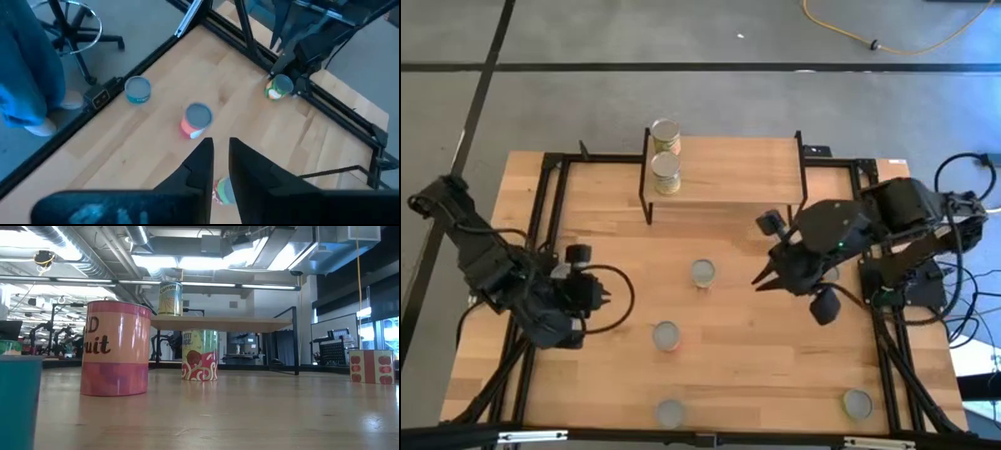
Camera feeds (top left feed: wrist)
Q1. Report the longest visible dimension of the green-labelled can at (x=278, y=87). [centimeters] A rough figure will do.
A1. 8 cm

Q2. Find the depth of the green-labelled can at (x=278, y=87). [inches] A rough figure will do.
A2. 23 in

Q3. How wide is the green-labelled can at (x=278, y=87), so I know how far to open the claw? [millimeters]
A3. 59 mm

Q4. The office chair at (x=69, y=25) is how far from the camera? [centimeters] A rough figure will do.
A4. 131 cm

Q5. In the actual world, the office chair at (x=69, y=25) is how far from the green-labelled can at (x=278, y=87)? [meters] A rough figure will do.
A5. 1.39 m

